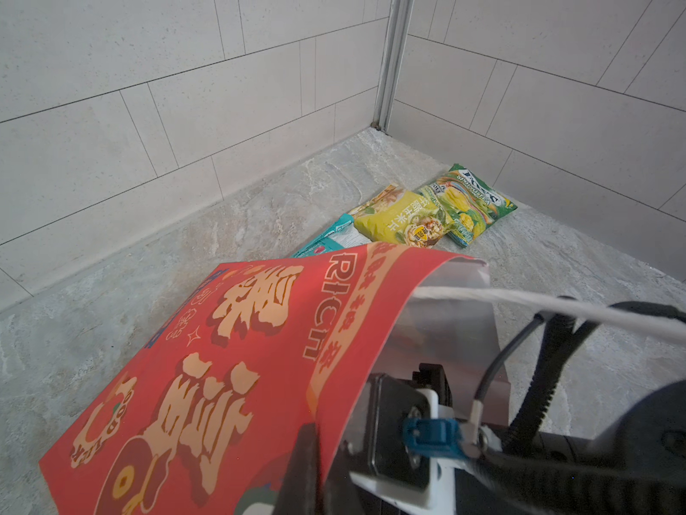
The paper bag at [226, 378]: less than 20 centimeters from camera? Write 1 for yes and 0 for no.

1

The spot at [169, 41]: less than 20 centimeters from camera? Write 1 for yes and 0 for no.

0

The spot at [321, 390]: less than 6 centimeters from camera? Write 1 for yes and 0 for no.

0

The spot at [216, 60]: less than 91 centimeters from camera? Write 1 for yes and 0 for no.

1

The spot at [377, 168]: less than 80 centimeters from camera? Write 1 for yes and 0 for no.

1

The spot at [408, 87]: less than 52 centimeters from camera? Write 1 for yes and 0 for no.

0

